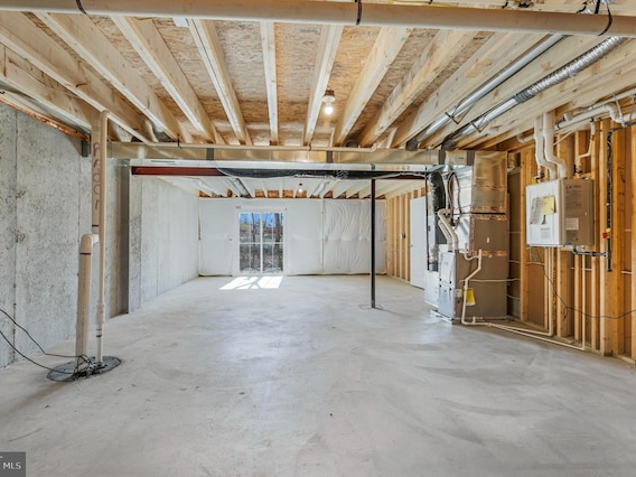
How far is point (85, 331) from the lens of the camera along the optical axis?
8.16ft

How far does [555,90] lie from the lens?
260 centimetres

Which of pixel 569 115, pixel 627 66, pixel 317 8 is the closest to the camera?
pixel 317 8

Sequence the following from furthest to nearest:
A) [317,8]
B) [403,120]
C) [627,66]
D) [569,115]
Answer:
[403,120] → [569,115] → [627,66] → [317,8]

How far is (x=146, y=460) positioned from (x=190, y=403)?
0.55m

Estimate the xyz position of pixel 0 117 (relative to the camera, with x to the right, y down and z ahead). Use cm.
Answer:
(-254, -97, 250)

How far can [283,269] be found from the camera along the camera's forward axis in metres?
9.03

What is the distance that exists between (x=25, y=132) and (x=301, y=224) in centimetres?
670

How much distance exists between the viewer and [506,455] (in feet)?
5.49

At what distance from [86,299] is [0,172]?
1.27m

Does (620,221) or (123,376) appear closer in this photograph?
(123,376)

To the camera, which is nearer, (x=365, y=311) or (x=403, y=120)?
(x=403, y=120)

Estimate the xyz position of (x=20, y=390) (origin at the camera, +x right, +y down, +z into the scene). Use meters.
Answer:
(-2.13, 1.09, 2.24)

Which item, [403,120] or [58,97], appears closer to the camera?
[58,97]

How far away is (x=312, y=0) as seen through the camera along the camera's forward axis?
1.43 metres

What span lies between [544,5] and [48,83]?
10.9 ft

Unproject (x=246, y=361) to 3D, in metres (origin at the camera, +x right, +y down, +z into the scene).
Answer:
(-0.63, 1.09, 2.86)

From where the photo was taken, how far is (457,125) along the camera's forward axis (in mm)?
3324

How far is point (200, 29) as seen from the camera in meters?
1.82

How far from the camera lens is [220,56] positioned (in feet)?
7.37

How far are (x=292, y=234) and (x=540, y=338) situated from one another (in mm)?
6400

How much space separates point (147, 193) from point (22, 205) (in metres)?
2.77

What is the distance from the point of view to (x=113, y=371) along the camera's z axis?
258cm
